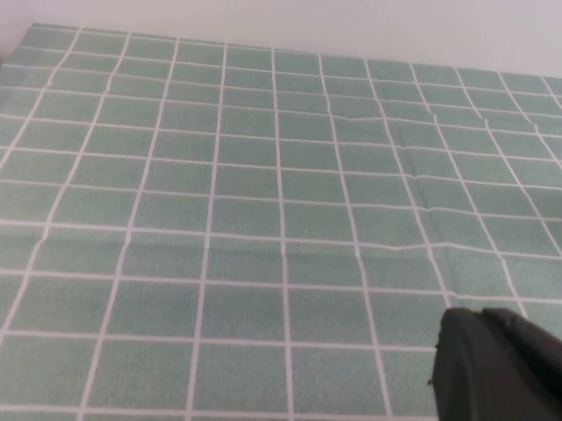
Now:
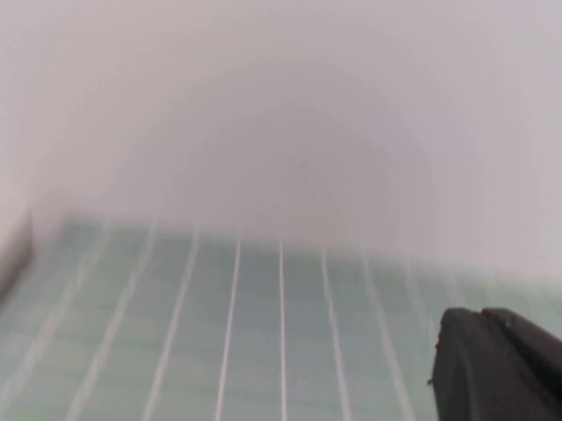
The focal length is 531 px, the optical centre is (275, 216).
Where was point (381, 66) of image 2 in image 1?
out of view
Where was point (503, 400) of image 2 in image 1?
on the gripper
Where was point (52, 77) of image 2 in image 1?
out of view
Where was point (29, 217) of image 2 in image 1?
out of view
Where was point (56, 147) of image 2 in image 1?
out of view
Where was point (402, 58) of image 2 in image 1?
out of view
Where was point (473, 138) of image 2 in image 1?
out of view
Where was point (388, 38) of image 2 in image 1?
out of view
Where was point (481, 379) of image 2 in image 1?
on the gripper
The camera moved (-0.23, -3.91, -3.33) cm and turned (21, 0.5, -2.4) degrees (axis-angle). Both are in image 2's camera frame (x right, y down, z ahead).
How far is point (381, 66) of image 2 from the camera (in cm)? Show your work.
Match in image 1: out of view, so can't triangulate
Depth by eye ~ 52.4 cm
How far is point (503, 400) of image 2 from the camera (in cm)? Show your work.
Match in image 1: it moves with the camera, so can't triangulate
Depth by eye ~ 7.6 cm
